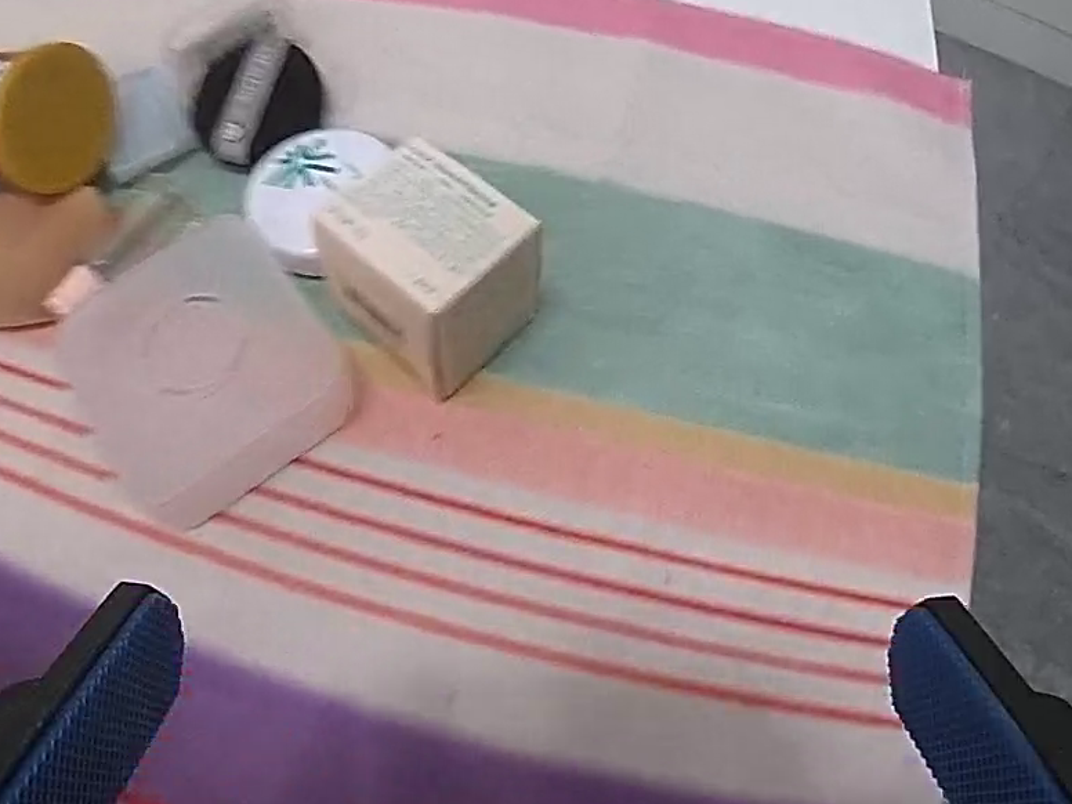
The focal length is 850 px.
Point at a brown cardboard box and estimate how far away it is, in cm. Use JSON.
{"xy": [430, 257], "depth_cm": 22.7}
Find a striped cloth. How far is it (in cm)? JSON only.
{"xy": [538, 800], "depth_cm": 20.7}
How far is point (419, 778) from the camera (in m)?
0.21
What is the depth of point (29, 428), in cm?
25.5
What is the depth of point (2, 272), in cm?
26.8
